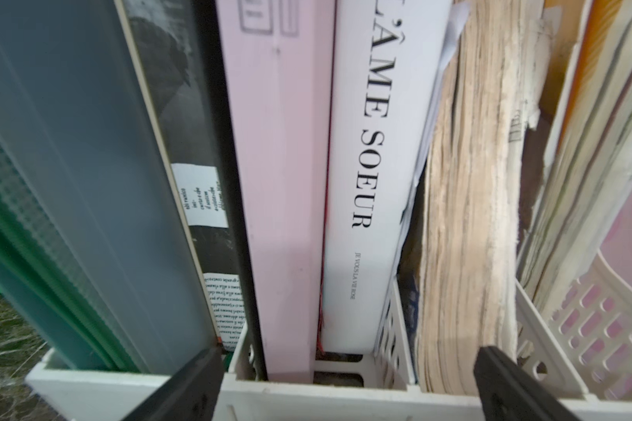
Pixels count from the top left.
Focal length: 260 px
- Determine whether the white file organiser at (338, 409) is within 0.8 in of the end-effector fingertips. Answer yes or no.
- no
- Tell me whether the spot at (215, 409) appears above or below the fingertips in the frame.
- below
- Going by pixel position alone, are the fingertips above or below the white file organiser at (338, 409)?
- above
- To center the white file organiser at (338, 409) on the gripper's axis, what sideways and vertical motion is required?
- 0.1 in to the left and 1.4 in down
